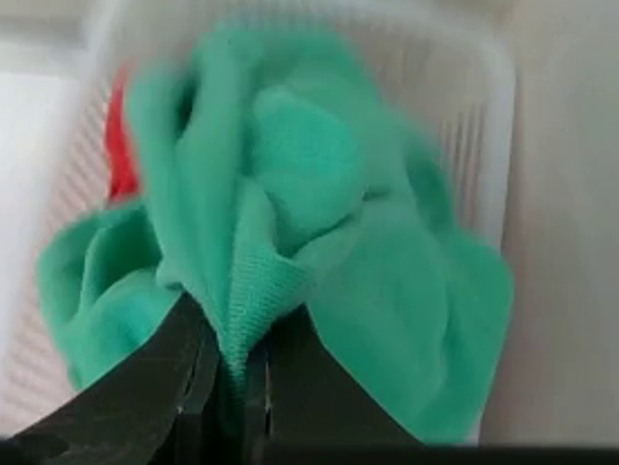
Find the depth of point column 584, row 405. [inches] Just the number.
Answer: 18.2
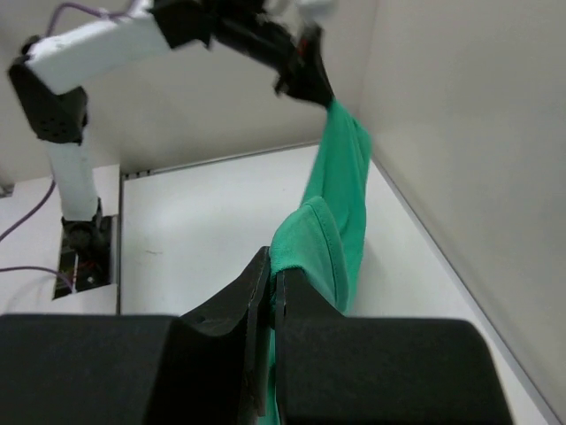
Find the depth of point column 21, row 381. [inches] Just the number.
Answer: 1.2
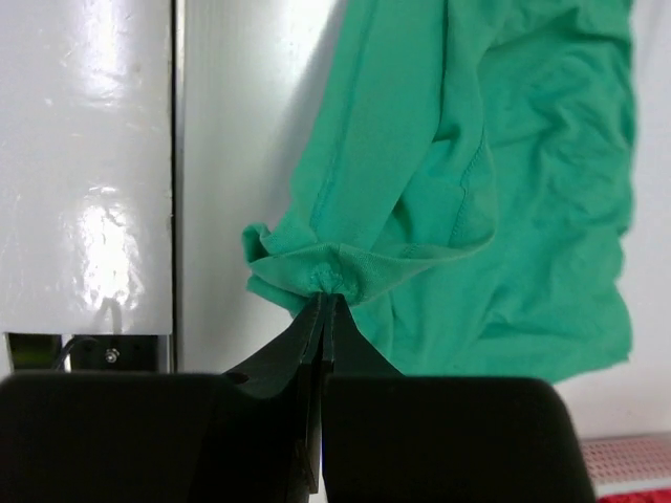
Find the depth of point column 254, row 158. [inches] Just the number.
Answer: 13.6
